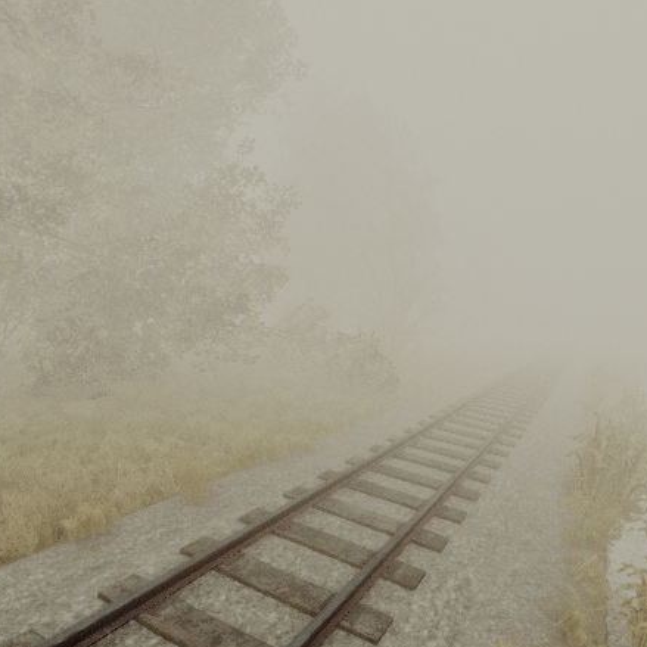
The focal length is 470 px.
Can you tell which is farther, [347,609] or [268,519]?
[268,519]

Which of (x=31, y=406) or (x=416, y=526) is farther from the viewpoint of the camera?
(x=31, y=406)

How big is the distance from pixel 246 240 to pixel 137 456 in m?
8.18

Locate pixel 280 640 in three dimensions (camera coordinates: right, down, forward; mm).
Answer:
(-383, 2873, 4014)

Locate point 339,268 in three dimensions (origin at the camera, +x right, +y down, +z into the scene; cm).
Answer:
(119, -337, 3134)

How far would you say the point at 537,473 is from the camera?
9525 millimetres

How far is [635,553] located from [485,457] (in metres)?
3.21

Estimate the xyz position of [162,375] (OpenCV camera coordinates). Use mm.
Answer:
(-5227, 1799, 15933)

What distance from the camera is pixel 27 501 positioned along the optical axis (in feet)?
21.8

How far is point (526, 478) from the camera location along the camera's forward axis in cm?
916

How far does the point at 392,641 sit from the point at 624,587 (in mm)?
2956

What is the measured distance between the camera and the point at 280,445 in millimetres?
9133

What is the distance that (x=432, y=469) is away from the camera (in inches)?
346

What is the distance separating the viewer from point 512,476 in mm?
8865

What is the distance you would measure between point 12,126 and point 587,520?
14.7 meters

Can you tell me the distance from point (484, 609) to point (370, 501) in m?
2.50

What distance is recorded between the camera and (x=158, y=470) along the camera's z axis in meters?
8.09

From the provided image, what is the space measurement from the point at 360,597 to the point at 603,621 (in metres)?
3.61

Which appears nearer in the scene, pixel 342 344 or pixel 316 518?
pixel 316 518

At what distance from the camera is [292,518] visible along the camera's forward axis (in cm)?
621

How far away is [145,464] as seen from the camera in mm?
9067

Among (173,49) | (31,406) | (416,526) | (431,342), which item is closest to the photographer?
(416,526)

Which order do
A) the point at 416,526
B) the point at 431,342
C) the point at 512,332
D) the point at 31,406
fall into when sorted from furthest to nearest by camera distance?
the point at 512,332, the point at 431,342, the point at 31,406, the point at 416,526
